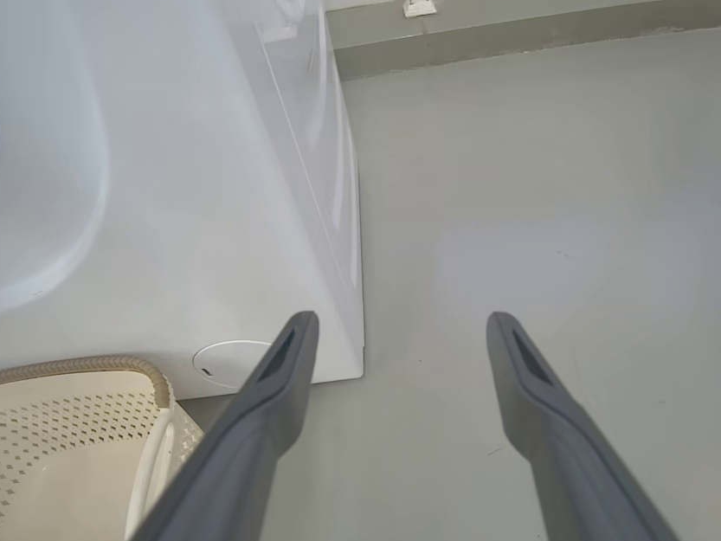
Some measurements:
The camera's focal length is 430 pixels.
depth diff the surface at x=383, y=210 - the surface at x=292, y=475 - 21.6 centimetres
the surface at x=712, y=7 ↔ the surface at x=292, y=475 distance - 117.7 centimetres
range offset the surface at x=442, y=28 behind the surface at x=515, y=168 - 19.8 centimetres
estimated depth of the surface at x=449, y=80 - 87.0 centimetres
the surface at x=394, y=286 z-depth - 55.1 centimetres
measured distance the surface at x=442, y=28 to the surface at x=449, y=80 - 10.6 centimetres
